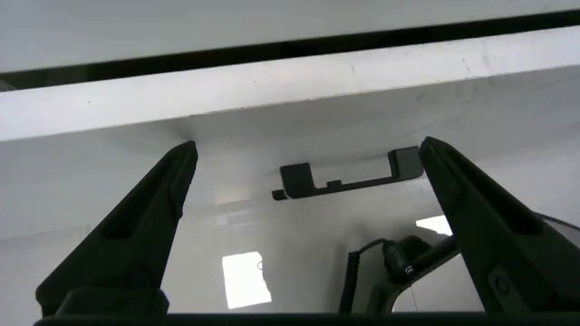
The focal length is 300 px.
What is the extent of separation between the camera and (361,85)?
11.2 centimetres

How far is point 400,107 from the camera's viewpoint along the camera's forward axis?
5.16 inches

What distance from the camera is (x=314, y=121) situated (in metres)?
0.131

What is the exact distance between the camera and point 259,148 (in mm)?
156

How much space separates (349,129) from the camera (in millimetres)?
149

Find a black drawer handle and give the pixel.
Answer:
(361, 185)

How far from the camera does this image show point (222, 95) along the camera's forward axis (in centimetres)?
10.8

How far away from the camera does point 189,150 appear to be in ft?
0.391

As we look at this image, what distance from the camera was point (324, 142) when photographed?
6.47 inches

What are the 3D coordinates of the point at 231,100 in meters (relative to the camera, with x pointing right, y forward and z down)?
(-0.021, 0.107, -0.024)
